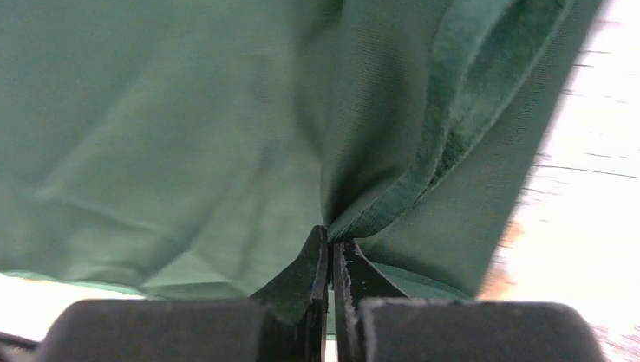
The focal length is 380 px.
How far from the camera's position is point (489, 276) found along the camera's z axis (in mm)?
187

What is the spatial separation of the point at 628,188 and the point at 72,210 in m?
0.282

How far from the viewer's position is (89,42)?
0.508 feet

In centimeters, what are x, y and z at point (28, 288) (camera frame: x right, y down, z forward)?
(-24.2, 9.0, 31.6)

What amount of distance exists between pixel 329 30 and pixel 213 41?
0.044 meters

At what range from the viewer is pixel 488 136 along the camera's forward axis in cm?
13.7

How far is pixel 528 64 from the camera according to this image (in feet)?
0.382

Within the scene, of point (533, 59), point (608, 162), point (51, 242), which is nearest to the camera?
point (533, 59)

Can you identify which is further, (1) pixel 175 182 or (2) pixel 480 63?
(1) pixel 175 182

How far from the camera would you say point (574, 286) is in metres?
0.179

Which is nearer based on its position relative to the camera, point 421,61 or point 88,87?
point 421,61

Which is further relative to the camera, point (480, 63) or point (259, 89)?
point (259, 89)

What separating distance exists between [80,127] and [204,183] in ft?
0.212

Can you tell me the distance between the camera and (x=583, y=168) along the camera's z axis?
141 millimetres

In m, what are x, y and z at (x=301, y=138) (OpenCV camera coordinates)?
(-0.008, -0.018, 0.160)

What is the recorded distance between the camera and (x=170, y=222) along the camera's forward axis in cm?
21.3

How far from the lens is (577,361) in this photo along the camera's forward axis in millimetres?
29

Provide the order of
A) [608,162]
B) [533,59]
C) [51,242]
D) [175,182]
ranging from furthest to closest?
1. [51,242]
2. [175,182]
3. [608,162]
4. [533,59]

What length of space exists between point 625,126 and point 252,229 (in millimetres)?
169

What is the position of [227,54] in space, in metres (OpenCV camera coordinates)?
(-0.035, -0.048, 0.144)

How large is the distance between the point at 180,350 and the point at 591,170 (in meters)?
0.161

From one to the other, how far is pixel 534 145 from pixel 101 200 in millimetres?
219

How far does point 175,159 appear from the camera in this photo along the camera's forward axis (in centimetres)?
18.4
